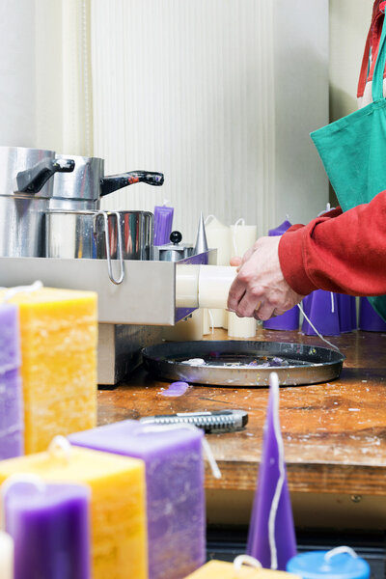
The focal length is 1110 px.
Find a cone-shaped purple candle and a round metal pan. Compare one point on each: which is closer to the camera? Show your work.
Cone-shaped purple candle: pixel (272, 496), depth ≈ 110.7 cm
Round metal pan: pixel (242, 363), depth ≈ 177.4 cm
Comparison: 110.7 < 177.4
Closer to the camera: cone-shaped purple candle
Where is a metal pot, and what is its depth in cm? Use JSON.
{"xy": [94, 184], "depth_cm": 180.8}
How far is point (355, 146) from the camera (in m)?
2.042
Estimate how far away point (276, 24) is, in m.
2.707
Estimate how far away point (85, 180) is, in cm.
179.5
